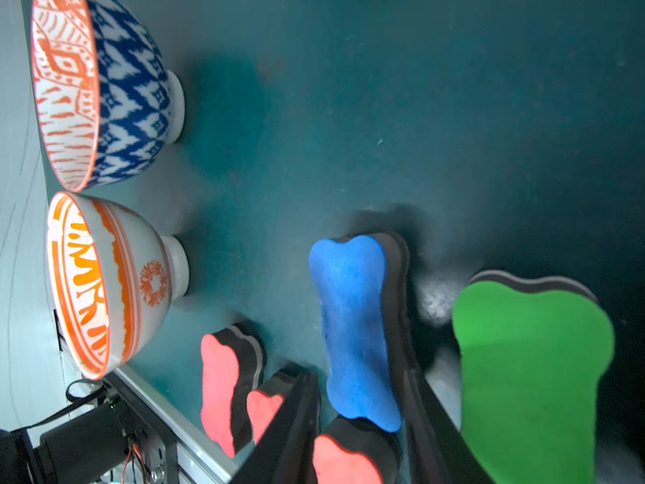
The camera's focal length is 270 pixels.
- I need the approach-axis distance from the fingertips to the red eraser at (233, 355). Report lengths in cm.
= 5.2
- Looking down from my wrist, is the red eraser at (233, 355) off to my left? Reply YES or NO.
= YES.
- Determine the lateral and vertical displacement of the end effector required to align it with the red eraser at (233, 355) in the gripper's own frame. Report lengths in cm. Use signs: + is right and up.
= -7.4, -4.2
